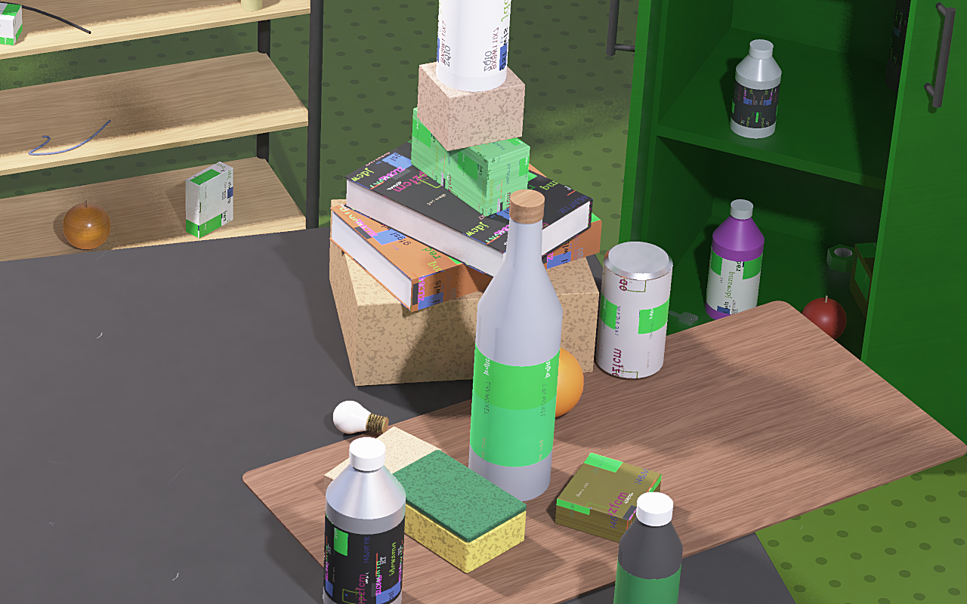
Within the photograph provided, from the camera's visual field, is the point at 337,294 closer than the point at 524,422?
No

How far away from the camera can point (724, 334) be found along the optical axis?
9.994ft

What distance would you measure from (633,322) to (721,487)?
0.197 meters

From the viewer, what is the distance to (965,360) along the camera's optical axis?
3.859m

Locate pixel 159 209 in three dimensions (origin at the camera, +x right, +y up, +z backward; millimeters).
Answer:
(-459, 131, -4348)

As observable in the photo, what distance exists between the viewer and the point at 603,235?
14.314 ft

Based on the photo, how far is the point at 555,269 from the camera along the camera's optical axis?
2959 millimetres

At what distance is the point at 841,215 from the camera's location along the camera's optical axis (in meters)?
4.310

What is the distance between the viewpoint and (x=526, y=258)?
268.0 centimetres

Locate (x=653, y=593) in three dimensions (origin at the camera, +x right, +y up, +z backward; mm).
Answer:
(143, -246, -2579)

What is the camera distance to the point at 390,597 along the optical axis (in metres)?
2.637

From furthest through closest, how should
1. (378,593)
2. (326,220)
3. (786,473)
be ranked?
(326,220), (786,473), (378,593)

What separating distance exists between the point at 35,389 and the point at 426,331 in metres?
0.376

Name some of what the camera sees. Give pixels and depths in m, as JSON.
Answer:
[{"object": "box", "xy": [470, 110], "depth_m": 2.862}, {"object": "can", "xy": [634, 310], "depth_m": 2.923}]

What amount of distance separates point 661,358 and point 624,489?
0.238 metres

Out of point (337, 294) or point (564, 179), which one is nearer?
point (337, 294)

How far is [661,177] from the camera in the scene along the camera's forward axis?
407.5 centimetres

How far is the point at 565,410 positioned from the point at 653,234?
1248 mm
